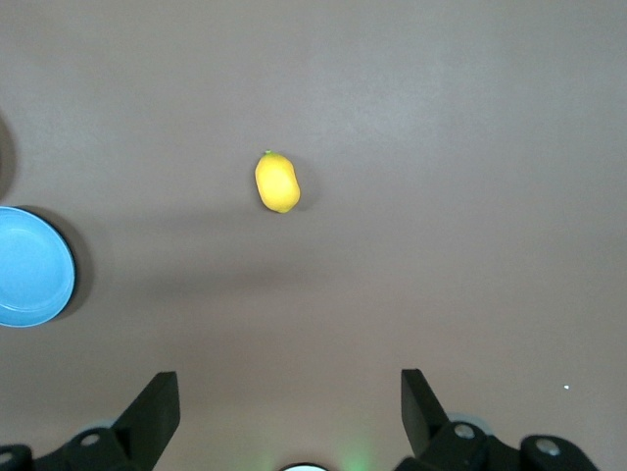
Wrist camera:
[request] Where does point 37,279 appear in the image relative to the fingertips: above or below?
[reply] Point 37,279 appears above the fingertips in the image.
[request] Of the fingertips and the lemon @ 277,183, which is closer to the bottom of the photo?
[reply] The fingertips are closer to the bottom edge than the lemon @ 277,183.
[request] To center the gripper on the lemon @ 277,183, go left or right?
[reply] Hmm, left.
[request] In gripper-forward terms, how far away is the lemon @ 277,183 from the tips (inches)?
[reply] 14.8 in or so.
